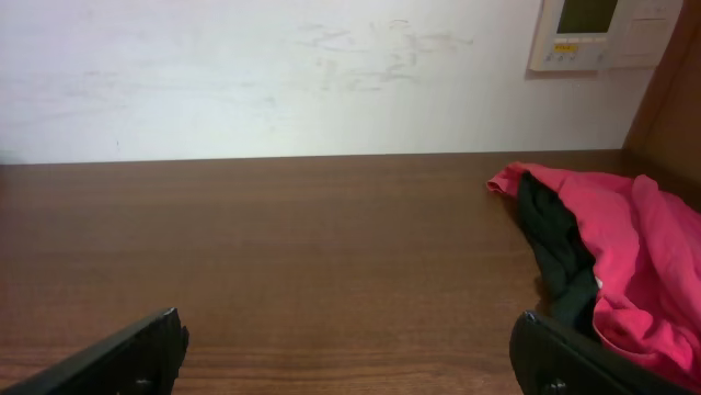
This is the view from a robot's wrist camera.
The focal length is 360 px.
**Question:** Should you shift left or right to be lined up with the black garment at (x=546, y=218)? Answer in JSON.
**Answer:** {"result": "right"}

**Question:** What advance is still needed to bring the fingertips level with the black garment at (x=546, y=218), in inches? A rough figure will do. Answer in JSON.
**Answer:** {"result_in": 11}

